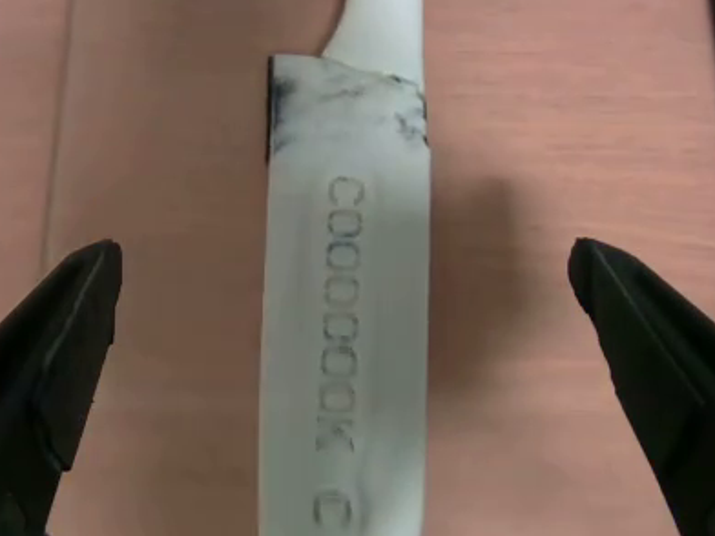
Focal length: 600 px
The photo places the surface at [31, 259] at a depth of 17 cm.
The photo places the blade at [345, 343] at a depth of 15 cm.
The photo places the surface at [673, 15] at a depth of 20 cm.
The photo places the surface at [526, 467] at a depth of 16 cm.
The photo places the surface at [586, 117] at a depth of 19 cm.
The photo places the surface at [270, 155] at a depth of 16 cm.
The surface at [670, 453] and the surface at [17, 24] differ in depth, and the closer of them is the surface at [670, 453].
